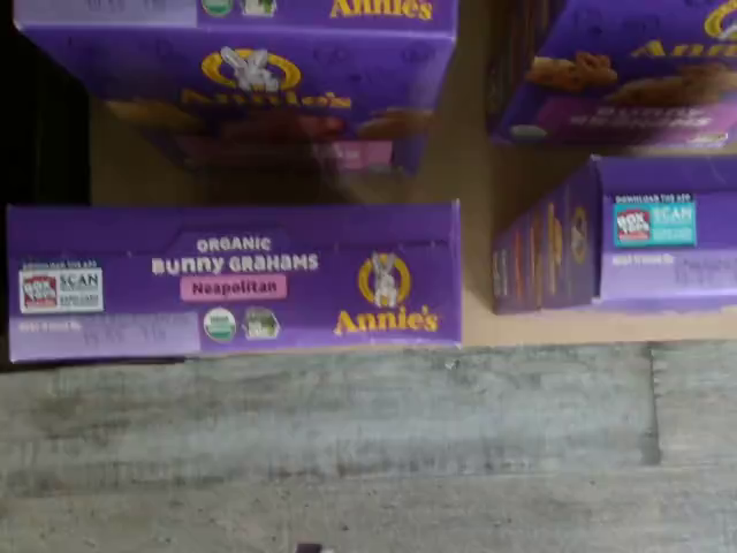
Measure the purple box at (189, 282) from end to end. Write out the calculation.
Real size ≈ 13.5 cm
Edges: (9, 284), (460, 279)
Size in the image = √((460 - 9)² + (284 - 279)²) = 451 px
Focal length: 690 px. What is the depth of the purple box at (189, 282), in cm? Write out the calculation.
Depth = focal length × real size / size in the image = 690 × 13.5 / 451 = 20.7 cm
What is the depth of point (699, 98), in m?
0.330
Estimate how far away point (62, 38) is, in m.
0.226
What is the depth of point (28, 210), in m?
0.210
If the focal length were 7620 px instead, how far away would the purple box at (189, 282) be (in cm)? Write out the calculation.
Depth = focal length × real size / size in the image = 7620 × 13.5 / 451 = 228.1 cm
